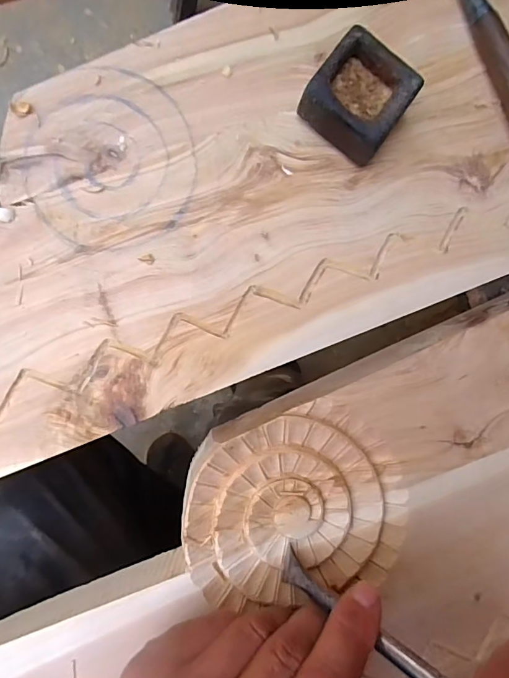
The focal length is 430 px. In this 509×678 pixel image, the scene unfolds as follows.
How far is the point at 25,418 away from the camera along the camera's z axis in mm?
224

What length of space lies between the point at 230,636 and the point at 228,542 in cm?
5.0

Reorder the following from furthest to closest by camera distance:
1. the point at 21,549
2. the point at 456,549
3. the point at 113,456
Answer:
the point at 113,456 > the point at 21,549 > the point at 456,549

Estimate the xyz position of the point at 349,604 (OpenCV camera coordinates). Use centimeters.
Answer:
(4.1, 11.5, 18.8)

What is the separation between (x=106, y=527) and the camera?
41.6 cm

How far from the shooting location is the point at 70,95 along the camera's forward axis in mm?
231

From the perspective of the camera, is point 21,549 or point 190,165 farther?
point 21,549

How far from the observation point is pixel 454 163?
250 mm

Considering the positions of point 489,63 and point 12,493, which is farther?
point 12,493

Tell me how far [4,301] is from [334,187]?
18.8 cm

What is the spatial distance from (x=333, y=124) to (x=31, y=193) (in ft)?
0.530

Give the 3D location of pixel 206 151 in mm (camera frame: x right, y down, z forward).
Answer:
(-26, -103, 237)

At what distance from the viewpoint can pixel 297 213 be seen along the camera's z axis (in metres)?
0.241

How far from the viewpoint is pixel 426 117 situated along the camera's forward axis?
25.0 cm

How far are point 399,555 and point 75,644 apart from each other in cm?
17.9

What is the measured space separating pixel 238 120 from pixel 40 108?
0.105 metres

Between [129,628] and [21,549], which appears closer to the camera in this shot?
[129,628]

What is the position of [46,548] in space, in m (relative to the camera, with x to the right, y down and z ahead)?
(-0.175, 0.177, 0.367)

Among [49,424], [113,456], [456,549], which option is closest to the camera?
[49,424]

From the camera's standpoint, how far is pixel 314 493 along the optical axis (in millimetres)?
241

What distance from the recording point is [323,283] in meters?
0.240

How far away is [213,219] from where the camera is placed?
23.6 cm

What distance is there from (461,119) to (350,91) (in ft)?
0.241
